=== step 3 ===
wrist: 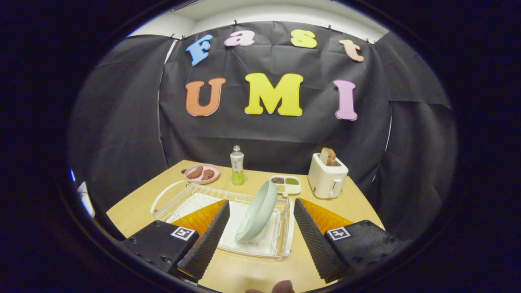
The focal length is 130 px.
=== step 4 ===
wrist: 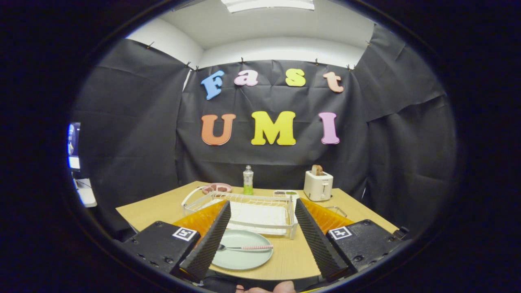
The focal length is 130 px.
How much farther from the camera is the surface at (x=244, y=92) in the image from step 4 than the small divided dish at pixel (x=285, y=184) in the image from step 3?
17.8 inches.
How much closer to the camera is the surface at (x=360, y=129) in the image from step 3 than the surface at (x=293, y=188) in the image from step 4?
11.2 inches.
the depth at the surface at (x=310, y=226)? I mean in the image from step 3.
3.4 inches.
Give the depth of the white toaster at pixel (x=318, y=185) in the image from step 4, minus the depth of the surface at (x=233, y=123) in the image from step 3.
-5.8 inches.
